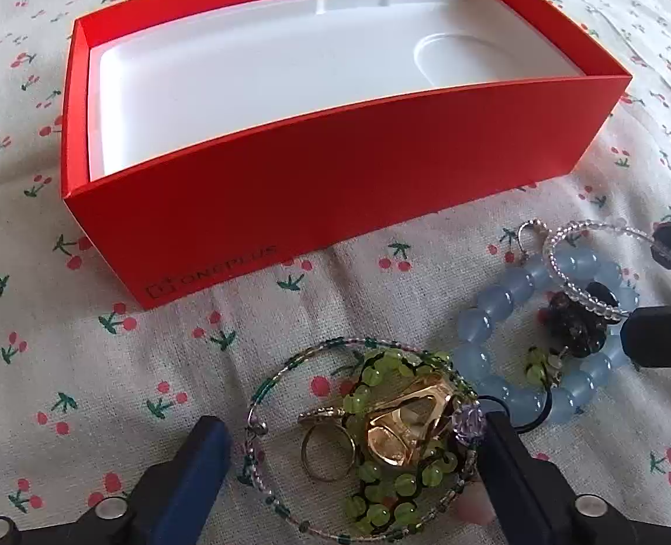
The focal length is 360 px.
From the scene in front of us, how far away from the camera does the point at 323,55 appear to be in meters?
0.14

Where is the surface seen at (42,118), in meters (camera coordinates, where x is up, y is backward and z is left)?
(0.074, -0.158, 0.137)

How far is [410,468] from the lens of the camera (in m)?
0.10

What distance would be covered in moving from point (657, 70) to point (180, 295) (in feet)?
1.07

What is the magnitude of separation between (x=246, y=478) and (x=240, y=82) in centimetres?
11.8

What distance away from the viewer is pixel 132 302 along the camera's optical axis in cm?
12.5

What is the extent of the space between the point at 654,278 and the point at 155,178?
179 millimetres

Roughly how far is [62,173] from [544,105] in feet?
0.44

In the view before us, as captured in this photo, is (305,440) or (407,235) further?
(407,235)

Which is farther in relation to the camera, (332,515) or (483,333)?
(483,333)

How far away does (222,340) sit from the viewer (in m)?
0.12

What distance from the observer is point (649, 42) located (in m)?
0.23

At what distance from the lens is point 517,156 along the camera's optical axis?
13.8 centimetres

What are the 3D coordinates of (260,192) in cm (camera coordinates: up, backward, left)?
(2.0, -10.5, 1.9)

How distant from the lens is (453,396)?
0.11 m

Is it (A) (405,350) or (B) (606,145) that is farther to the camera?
(B) (606,145)

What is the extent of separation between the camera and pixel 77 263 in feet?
0.42

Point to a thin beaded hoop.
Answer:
[262, 469]
